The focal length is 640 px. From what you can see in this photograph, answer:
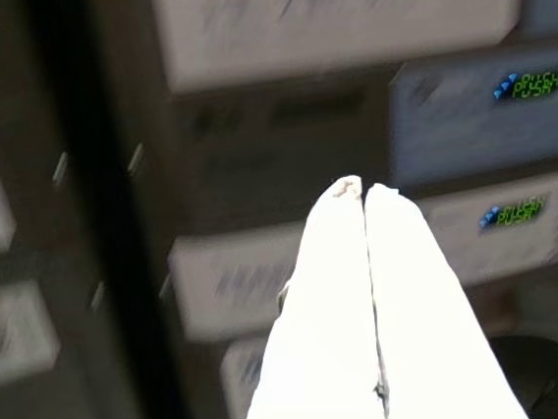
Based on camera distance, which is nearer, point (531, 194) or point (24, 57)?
point (24, 57)

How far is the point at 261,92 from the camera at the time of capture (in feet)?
1.745

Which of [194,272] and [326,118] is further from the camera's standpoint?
[194,272]

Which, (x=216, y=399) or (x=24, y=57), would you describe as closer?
(x=24, y=57)

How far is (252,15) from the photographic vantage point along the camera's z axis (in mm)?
497

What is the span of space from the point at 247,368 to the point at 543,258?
0.348 m

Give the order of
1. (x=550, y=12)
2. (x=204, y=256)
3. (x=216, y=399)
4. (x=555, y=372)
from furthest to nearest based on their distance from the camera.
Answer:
(x=555, y=372)
(x=216, y=399)
(x=204, y=256)
(x=550, y=12)

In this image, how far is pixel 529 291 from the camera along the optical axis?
0.727m

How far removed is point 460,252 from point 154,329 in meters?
0.333

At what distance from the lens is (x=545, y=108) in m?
0.592

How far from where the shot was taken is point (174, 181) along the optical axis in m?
0.573

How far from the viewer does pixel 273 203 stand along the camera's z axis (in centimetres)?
58.9

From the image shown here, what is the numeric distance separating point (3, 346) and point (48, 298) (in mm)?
68

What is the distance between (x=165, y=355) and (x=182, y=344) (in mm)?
32

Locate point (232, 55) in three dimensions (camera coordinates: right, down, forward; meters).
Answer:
(-0.036, -0.119, 0.511)

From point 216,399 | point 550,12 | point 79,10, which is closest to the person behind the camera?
point 79,10

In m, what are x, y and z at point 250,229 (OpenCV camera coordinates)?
(-0.026, 0.019, 0.601)

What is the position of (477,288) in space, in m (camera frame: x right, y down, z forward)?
(0.220, 0.087, 0.697)

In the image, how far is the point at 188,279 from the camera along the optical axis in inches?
24.76

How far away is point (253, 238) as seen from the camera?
60.5cm

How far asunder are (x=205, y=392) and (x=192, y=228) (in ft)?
0.746

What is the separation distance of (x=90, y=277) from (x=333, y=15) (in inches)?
12.93

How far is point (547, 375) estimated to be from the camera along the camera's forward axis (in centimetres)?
83.1
